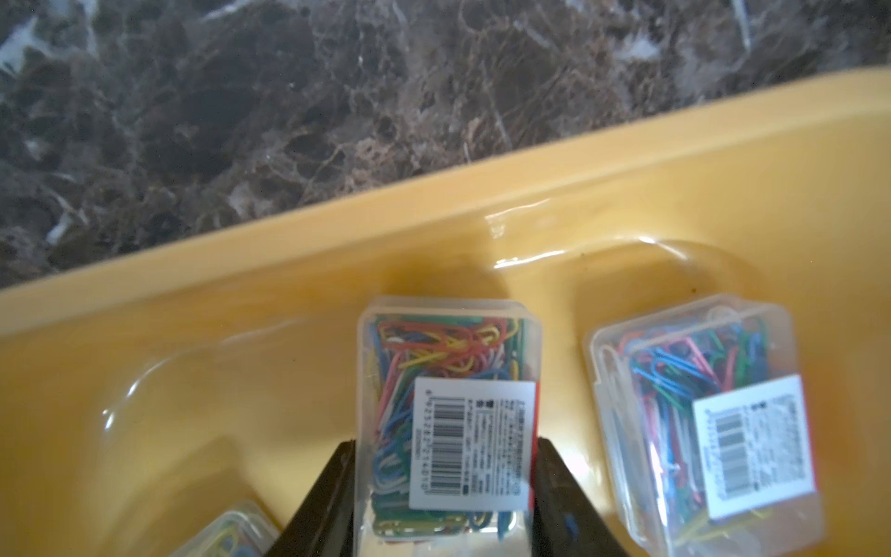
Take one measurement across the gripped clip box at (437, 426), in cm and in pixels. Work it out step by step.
Real span ≈ 4.6 cm
Edge pixels: (357, 426), (535, 428)
Apparent span = √((535 - 357)² + (428 - 426)²) = 178 px
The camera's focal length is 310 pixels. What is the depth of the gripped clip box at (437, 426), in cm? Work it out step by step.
Distance from the camera = focal length × real span / apparent span = 310 × 4.6 / 178 = 8.0 cm
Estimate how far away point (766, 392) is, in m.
0.087
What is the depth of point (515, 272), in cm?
10.4
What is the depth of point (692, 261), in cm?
10.4
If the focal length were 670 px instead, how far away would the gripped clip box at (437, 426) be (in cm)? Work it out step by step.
Distance from the camera = focal length × real span / apparent span = 670 × 4.6 / 178 = 17.3 cm
